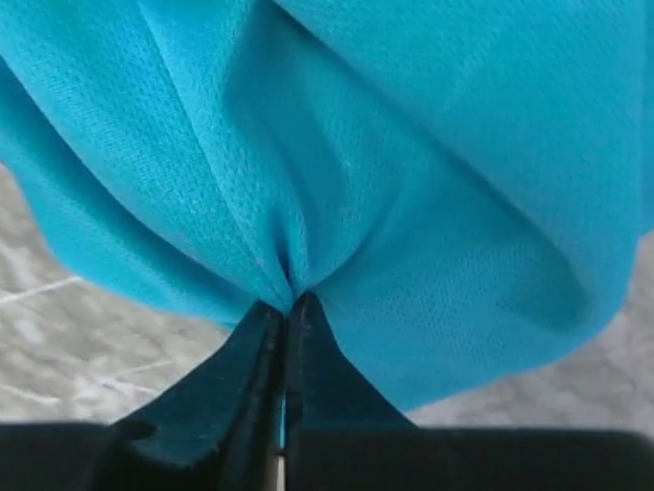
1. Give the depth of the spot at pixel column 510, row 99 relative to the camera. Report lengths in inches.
4.2 inches
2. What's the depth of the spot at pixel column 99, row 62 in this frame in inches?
4.6 inches
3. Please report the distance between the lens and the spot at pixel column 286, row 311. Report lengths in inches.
5.1 inches
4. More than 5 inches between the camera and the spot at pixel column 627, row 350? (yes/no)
yes
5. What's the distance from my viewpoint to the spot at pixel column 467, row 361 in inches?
6.5 inches
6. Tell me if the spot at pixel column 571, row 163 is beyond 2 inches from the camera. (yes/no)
yes
